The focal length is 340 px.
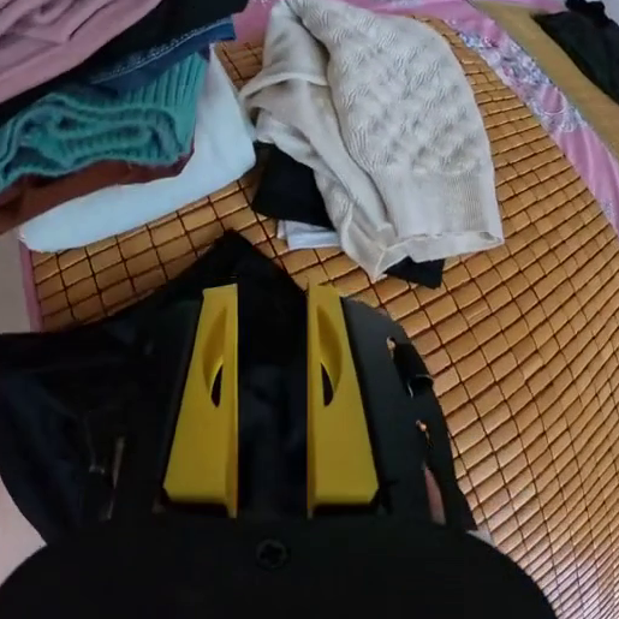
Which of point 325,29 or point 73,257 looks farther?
point 73,257

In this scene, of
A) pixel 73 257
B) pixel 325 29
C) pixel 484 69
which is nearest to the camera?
pixel 325 29

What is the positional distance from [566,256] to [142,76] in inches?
20.86

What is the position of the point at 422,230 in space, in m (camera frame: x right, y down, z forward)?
(0.104, -0.071, 0.297)

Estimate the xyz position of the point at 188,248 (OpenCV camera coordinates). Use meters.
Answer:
(-0.127, -0.064, 0.336)

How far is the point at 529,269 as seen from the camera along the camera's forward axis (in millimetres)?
385

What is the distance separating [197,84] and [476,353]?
36.5 centimetres

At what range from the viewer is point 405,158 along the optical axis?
28.4 centimetres

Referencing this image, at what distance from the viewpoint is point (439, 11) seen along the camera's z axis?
55.2 centimetres

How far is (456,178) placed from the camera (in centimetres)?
30.2

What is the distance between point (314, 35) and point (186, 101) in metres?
0.177

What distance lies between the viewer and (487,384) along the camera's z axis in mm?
339

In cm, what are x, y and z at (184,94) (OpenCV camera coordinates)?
(-8.2, -14.5, 18.9)

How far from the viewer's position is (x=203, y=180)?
1.006 feet

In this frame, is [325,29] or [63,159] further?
[325,29]

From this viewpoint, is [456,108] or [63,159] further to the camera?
[456,108]

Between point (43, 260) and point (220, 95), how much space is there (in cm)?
27.1

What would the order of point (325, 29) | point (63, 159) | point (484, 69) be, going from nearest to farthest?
1. point (63, 159)
2. point (325, 29)
3. point (484, 69)

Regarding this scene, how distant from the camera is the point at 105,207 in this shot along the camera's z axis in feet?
0.916

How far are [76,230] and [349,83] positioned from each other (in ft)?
0.983

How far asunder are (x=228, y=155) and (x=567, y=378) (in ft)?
1.534

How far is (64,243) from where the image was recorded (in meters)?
0.290

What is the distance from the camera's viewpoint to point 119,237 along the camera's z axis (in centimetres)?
32.9
